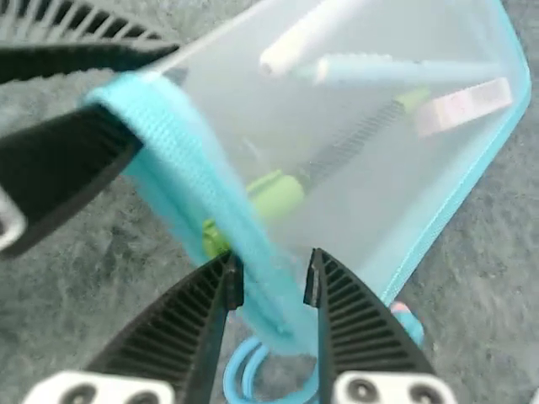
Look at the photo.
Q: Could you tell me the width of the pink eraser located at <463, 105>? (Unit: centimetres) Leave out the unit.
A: 1.8
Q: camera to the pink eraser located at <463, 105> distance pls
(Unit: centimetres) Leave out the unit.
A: 21.8
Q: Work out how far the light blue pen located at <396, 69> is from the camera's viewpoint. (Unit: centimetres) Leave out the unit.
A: 20.2
